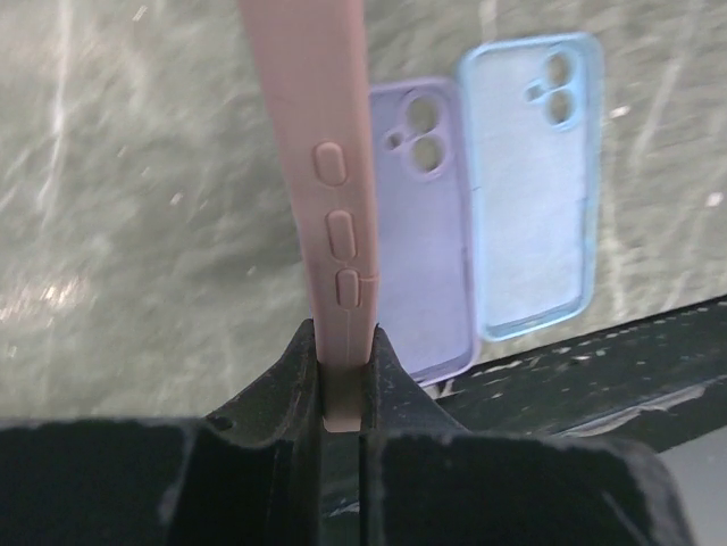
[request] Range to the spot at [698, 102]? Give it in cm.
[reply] 28.3
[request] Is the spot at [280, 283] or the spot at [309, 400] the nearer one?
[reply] spot at [309, 400]
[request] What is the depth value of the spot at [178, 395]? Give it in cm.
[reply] 22.9
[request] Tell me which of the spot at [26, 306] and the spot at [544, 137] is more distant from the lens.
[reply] spot at [544, 137]
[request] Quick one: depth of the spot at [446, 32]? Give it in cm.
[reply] 22.0
